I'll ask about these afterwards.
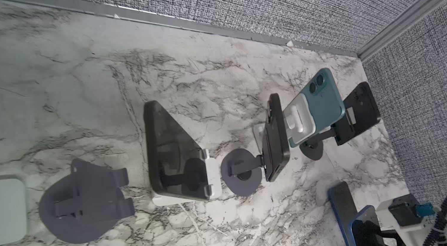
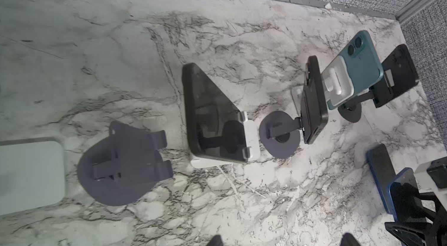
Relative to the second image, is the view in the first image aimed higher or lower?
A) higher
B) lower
A)
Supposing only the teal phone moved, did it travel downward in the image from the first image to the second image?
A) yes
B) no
B)
